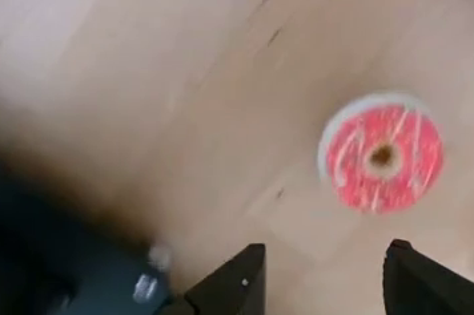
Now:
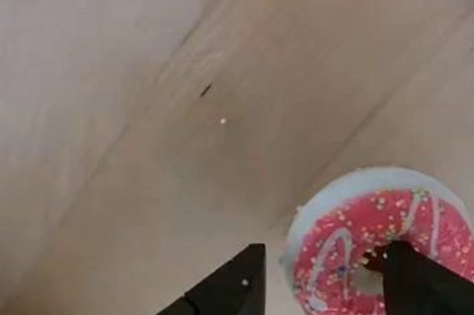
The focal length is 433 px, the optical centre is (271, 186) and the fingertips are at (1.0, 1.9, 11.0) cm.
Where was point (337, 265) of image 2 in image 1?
[353, 154]
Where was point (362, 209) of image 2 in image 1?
[371, 117]
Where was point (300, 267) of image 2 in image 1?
[330, 154]
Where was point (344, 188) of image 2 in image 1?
[360, 104]
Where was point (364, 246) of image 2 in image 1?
[371, 142]
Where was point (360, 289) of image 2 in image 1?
[368, 171]
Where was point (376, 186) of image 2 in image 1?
[380, 103]
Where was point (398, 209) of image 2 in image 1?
[394, 118]
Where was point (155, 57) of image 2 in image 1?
[240, 15]
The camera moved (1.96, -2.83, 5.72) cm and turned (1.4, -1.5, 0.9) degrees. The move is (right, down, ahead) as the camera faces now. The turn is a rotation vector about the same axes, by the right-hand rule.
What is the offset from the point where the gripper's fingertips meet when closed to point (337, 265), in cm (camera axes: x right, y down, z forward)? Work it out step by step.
In image 1: (353, 154)
Lens distortion: small
Corrected for the turn = (353, 154) rotated by (-1.4, 1.5, -0.9) degrees = (364, 163)
Disparity in y = 163 - 265 = -102 px
Pixels from centre = 163 - 186 = -23 px
Depth = (focal length * move down - pixels from centre * move ahead) / disparity = (433 * (-2.83) - (-23) * 5.72) / (-102) = (-1225.39 - (-131.56)) / (-102) = -1093.83 / (-102) = 10.7 cm
Right of the camera = (x - centre x) * depth / focal length = (337 - 271) * 10.7 / 433 = 1.6 cm
Down from the camera = (y - centre y) * depth / focal length = (265 - 186) * 10.7 / 433 = 2.0 cm
From the fingertips = (right, down, depth) - fingertips = (1.6, 2.0, 10.7) - (1.0, 1.9, 11.0) = (0.6, 0.1, -0.3) cm
Between the fingers? yes
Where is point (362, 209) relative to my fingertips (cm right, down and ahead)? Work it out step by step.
In image 1: (371, 117)
Lens distortion: small
Corrected for the turn = (371, 117) rotated by (-1.4, 1.5, -0.9) degrees = (382, 126)
Disparity in y = 126 - 209 = -83 px
Pixels from centre = 126 - 186 = -60 px
Depth = (focal length * move down - pixels from centre * move ahead) / disparity = (433 * (-2.83) - (-60) * 5.72) / (-83) = (-1225.39 - (-343.2)) / (-83) = -882.19 / (-83) = 10.6 cm
Right of the camera = (x - centre x) * depth / focal length = (362 - 271) * 10.6 / 433 = 2.2 cm
Down from the camera = (y - centre y) * depth / focal length = (209 - 186) * 10.6 / 433 = 0.6 cm
From the fingertips = (right, down, depth) - fingertips = (2.2, 0.6, 10.6) - (1.0, 1.9, 11.0) = (1.2, -1.3, -0.4) cm
Between the fingers? maybe
